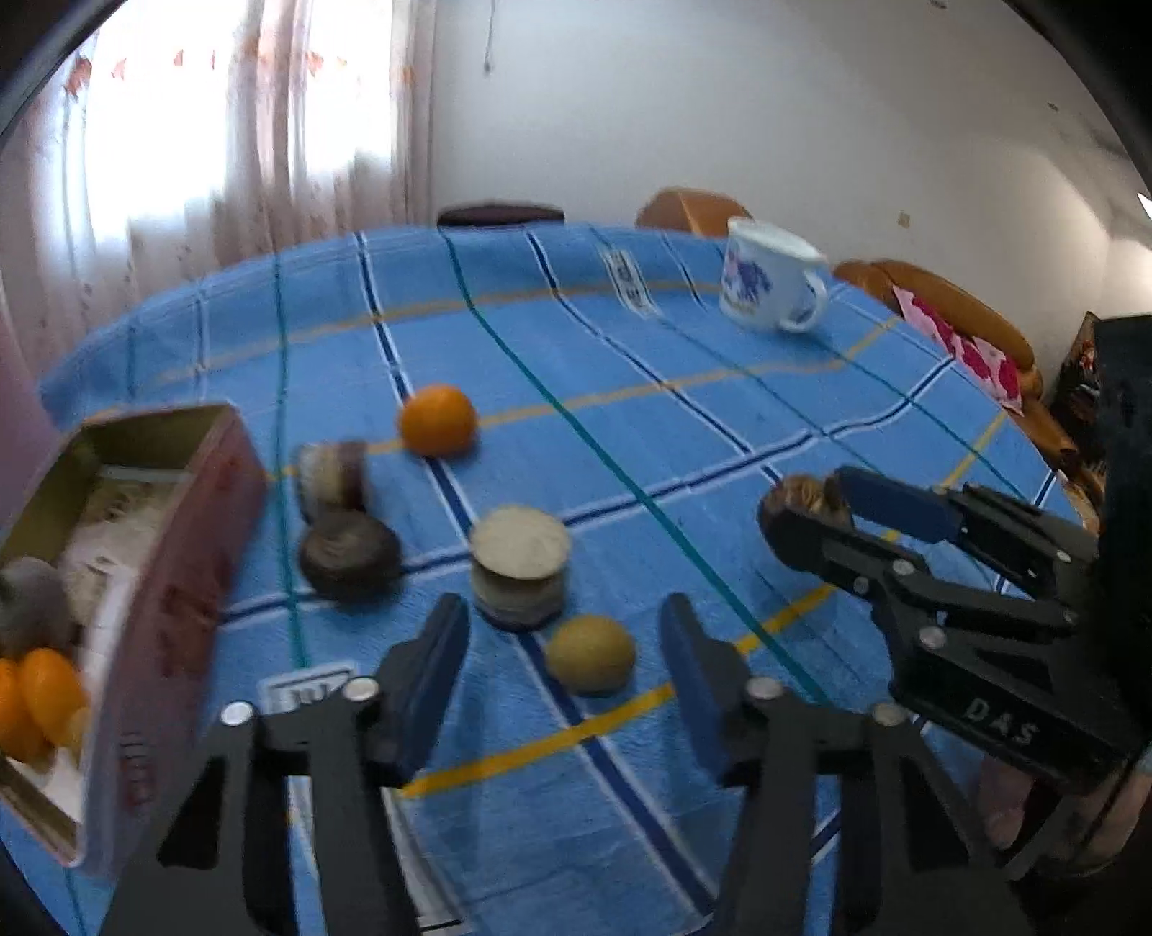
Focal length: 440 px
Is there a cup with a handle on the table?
Yes, a white one.
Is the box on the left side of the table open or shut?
The box is open at the top.
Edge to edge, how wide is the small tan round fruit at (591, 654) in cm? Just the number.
2.8
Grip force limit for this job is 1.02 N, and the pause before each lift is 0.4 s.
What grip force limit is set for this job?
The grip force limit is 1.02 N.
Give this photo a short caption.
Grippers over a blue checked tablecloth with small round items
